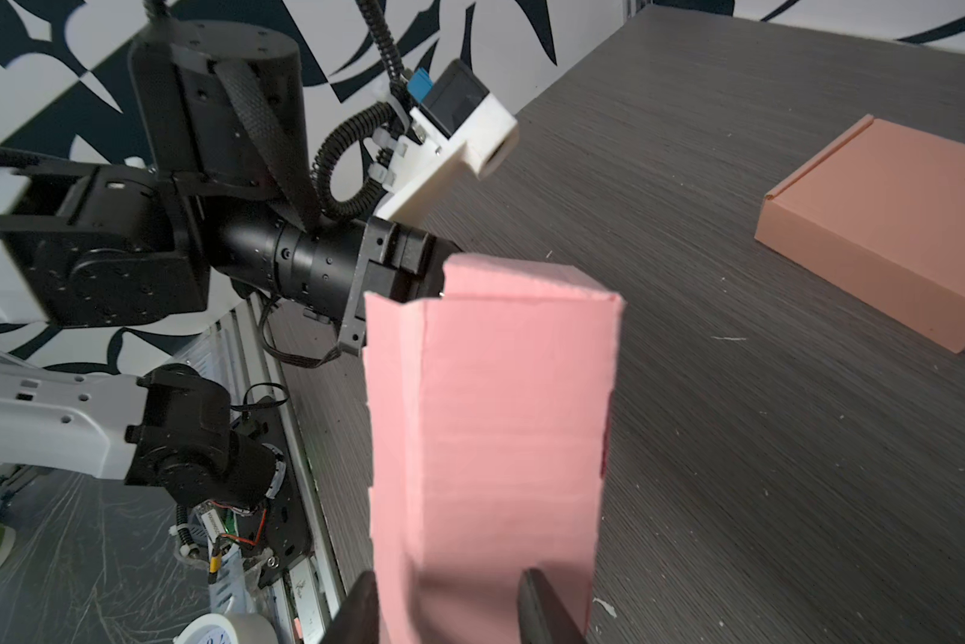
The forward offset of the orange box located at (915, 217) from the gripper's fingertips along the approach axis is 21.6 cm.
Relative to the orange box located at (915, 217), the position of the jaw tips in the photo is lower.
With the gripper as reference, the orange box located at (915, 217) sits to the right.
